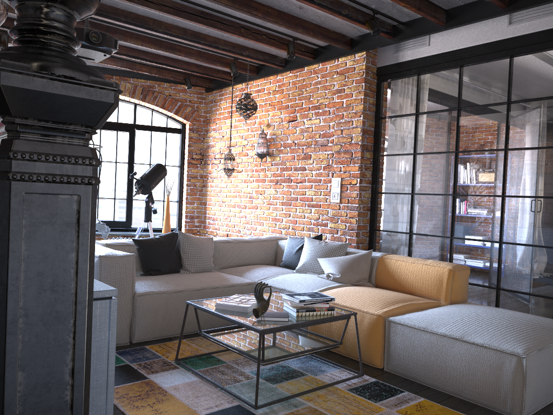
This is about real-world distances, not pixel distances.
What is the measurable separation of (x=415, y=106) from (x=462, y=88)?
475 millimetres

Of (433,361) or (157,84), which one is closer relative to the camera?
(433,361)

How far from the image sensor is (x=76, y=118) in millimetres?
790

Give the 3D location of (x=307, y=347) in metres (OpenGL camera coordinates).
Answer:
(0.18, -0.83, -2.89)

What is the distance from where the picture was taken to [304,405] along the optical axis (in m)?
2.51

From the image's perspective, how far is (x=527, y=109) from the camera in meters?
3.73

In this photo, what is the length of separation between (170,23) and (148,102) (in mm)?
2156

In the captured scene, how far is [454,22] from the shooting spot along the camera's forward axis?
3.95m

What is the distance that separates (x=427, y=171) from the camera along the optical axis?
4.39 meters

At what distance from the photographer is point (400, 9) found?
4.05m

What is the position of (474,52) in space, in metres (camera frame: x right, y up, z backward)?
(1.67, 1.33, -4.05)

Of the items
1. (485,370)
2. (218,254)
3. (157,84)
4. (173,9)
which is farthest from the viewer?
(157,84)

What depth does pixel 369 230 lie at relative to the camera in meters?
4.88

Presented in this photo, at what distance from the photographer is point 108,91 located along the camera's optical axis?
0.80 m

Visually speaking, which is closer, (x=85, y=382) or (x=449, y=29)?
(x=85, y=382)

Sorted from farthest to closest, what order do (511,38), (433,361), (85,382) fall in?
(511,38)
(433,361)
(85,382)

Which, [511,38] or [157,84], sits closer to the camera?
[511,38]

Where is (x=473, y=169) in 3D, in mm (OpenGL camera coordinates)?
(1671, 344, -4054)

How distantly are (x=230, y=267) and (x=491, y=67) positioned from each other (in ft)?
9.67

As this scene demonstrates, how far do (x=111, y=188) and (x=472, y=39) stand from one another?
41552mm

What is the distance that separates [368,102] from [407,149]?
2.08 feet

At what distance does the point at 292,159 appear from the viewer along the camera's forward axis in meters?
5.50

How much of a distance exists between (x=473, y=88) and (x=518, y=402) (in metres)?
2.61
